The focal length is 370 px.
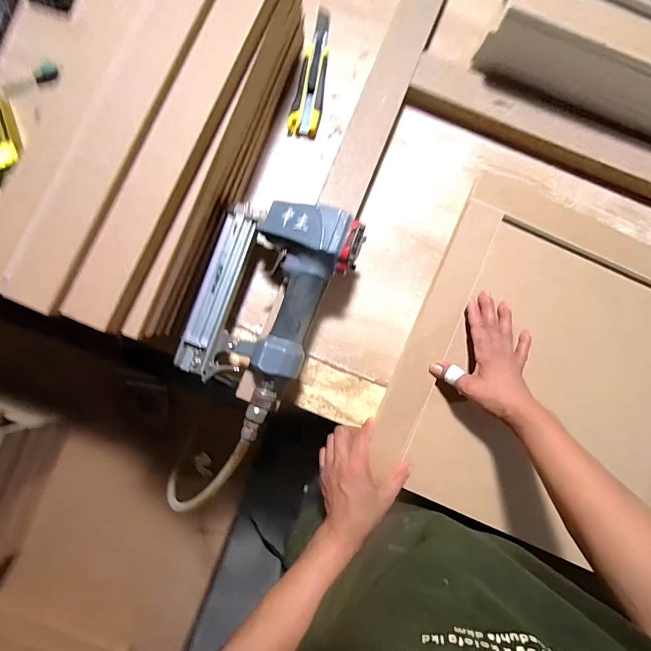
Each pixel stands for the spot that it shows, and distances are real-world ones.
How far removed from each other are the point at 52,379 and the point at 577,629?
4.827 feet

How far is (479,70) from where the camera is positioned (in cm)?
50.4

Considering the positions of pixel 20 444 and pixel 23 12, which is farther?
pixel 20 444

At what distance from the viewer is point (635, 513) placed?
295mm

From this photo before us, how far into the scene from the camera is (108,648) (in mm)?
1294

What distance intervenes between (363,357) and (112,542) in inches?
55.25

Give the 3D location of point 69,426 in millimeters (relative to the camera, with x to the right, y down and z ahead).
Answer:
(-778, 309, 1085)

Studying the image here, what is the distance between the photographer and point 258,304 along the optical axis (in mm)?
478

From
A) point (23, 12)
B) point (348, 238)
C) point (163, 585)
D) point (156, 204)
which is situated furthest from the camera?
point (163, 585)

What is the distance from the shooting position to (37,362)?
118.3 centimetres

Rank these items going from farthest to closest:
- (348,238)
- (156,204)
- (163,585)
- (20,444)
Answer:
(163,585) > (20,444) > (348,238) > (156,204)

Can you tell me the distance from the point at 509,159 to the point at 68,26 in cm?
63.0

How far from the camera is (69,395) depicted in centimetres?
125.7

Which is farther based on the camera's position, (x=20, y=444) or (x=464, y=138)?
(x=20, y=444)

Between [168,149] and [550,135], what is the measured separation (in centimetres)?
48.4

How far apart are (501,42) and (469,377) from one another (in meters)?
0.42

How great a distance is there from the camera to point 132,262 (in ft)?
1.08

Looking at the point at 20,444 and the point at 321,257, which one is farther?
the point at 20,444

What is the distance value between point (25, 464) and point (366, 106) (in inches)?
45.27

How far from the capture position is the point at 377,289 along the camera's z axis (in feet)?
1.59

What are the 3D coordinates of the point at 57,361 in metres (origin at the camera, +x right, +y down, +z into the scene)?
(-0.918, 0.126, 1.228)

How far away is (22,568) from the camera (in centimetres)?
106.2

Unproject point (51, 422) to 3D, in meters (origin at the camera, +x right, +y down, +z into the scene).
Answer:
(-0.779, 0.278, 1.012)
